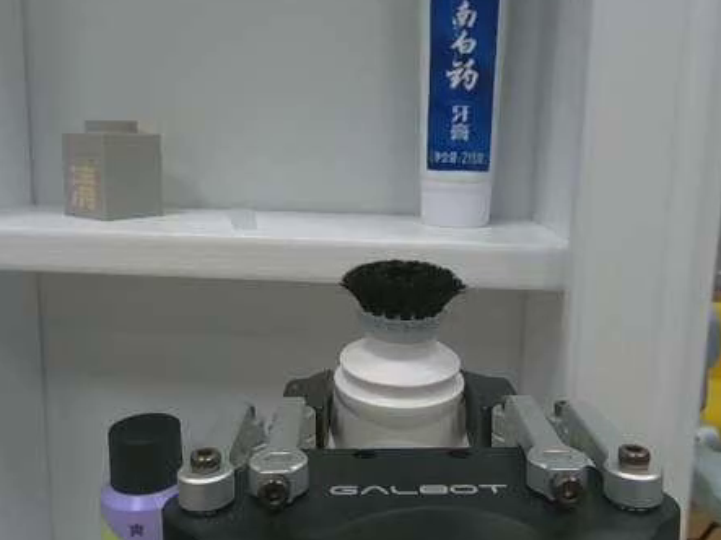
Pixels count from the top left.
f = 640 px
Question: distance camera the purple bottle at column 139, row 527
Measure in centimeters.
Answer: 29.9 cm

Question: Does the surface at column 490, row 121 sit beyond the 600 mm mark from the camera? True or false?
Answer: false

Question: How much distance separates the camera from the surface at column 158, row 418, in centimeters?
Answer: 31.8 cm

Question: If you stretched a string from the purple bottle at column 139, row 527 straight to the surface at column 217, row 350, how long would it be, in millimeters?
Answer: 97 mm

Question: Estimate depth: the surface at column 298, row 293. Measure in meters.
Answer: 0.346 m

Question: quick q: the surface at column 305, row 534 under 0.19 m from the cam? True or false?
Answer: true

